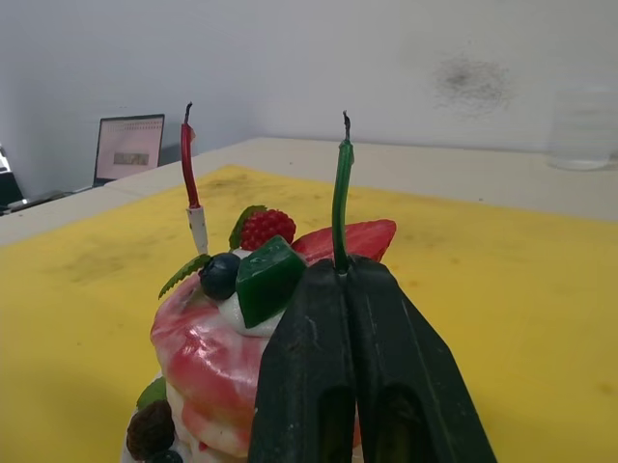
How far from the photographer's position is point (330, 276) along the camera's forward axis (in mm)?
81

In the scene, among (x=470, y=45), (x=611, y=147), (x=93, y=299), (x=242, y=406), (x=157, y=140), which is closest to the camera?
(x=242, y=406)

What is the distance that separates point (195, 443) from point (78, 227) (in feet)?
1.200

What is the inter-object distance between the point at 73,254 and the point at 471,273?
0.332 meters

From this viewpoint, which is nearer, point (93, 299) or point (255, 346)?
point (255, 346)

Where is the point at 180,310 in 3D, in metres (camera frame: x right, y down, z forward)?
(-0.042, 0.026, 0.121)

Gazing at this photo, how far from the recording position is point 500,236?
0.946 feet

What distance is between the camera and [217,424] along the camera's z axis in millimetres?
102

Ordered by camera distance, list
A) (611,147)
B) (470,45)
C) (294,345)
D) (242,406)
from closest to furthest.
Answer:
(294,345) < (242,406) < (611,147) < (470,45)

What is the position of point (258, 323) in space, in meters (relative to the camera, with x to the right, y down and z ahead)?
(-0.015, 0.027, 0.106)

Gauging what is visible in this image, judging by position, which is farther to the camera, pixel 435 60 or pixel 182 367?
pixel 435 60

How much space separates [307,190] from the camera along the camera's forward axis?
43.1cm

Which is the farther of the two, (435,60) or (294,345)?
(435,60)

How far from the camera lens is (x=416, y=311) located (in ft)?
0.240

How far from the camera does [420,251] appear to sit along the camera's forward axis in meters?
0.278

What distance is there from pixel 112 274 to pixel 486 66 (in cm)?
55.9

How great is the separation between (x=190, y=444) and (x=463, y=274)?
0.193m

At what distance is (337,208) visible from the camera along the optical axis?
0.104 m

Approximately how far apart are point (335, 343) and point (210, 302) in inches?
2.56

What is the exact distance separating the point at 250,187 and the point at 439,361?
1.363 ft

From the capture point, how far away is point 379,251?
0.407 ft

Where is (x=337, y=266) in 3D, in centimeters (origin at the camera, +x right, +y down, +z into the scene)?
(0.7, 1.0, 9.6)

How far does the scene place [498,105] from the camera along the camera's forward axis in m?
0.554
